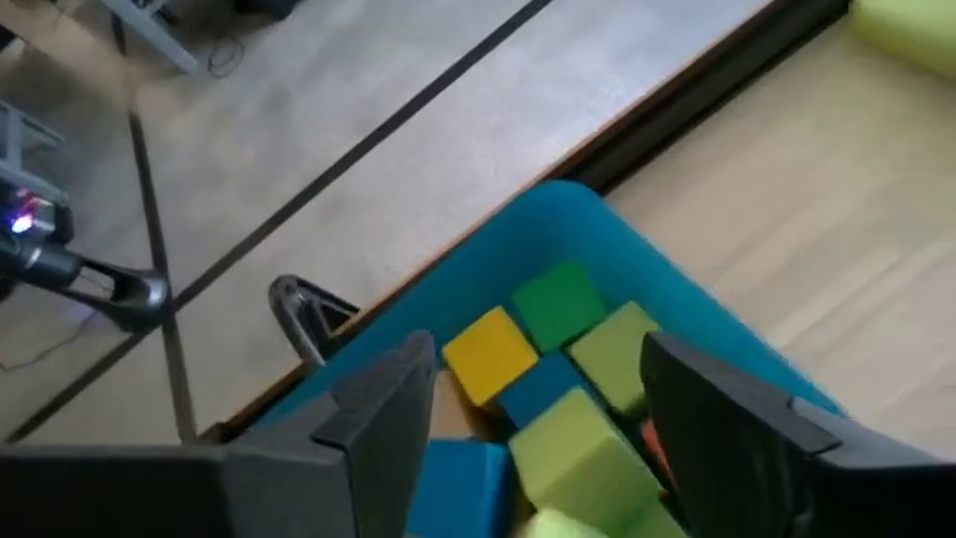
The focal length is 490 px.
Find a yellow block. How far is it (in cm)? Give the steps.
Location: (489, 353)
Edge pixels: (458, 379), (520, 332)
Size in pixels = sqrt((520 - 458)**2 + (379 - 332)**2) = 78 px
True size ~ 3.0 cm
Distance = focal length * true size / size in pixels = 490 * 3.0 / 78 = 18.8 cm
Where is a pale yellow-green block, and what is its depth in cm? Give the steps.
Location: (586, 475)
Edge pixels: (539, 508), (623, 438)
Size in pixels = sqrt((623 - 539)**2 + (508 - 438)**2) = 109 px
True size ~ 3.1 cm
Distance = focal length * true size / size in pixels = 490 * 3.1 / 109 = 13.9 cm
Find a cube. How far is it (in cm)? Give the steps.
Location: (559, 305)
Edge pixels: (525, 325), (592, 286)
Size in pixels = sqrt((592 - 525)**2 + (325 - 286)**2) = 78 px
True size ~ 3.0 cm
Distance = focal length * true size / size in pixels = 490 * 3.0 / 78 = 18.8 cm
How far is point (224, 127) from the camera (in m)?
2.06
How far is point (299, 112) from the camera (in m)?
1.88
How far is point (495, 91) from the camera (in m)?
1.50
